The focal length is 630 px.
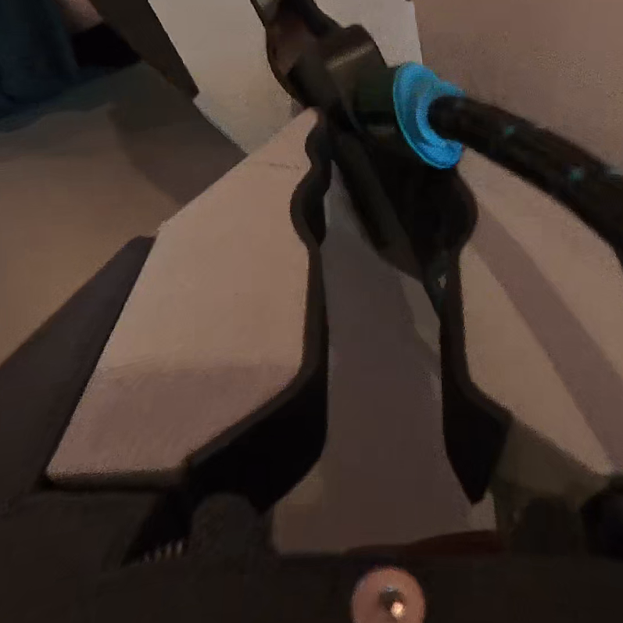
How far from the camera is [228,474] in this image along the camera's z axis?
7.2 centimetres

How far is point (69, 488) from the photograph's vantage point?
0.233 feet

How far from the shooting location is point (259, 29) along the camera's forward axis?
16.1cm

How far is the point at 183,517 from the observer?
0.235ft

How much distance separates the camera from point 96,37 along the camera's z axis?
0.294 meters

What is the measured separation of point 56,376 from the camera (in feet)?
0.263
